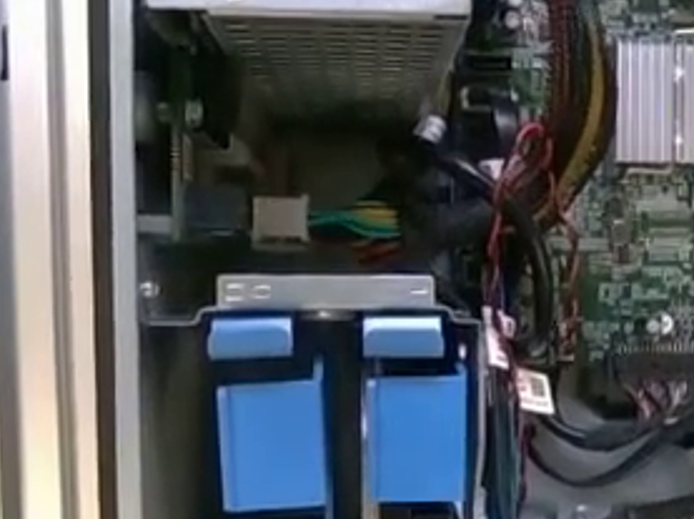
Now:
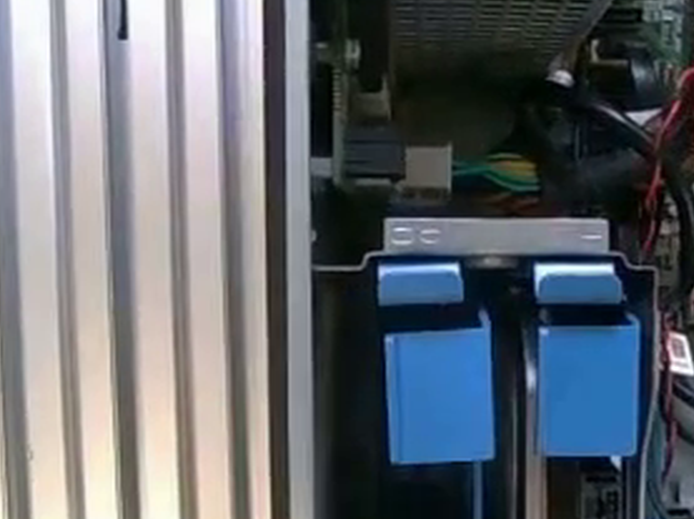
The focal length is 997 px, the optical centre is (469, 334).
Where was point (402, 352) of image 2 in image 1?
[234, 403]
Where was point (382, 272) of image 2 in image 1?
[214, 326]
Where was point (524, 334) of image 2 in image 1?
[361, 384]
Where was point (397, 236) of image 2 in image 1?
[229, 293]
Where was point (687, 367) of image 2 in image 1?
[546, 405]
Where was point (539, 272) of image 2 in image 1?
[367, 325]
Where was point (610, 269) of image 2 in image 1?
[435, 322]
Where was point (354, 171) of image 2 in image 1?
[196, 226]
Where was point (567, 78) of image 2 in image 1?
[438, 124]
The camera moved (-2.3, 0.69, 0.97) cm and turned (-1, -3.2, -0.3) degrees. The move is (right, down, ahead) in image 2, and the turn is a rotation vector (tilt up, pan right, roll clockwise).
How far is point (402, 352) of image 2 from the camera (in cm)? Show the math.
Same point in image 1: (234, 403)
Lens distortion: small
With the camera's turn undone = (234, 403) rotated by (1, 3.2, 0.3) degrees = (292, 384)
Shift in x = 292 - 402 = -110 px
Pixels from centre = 292 - 469 = -177 px
Depth = (focal length * move right - pixels from centre * move ahead) / shift = (997 * (-2.3) - (-177) * 0.97) / (-110) = (-2293.1 - (-171.69)) / (-110) = -2121.41 / (-110) = 19.3 cm
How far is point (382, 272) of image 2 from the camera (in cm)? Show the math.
Same point in image 1: (214, 326)
Lens distortion: small
With the camera's turn undone = (214, 326) rotated by (1, 3.2, 0.3) degrees = (273, 308)
Shift in x = 273 - 382 = -109 px
Pixels from centre = 273 - 469 = -196 px
Depth = (focal length * move right - pixels from centre * move ahead) / shift = (997 * (-2.3) - (-196) * 0.97) / (-109) = (-2293.1 - (-190.12)) / (-109) = -2102.98 / (-109) = 19.3 cm
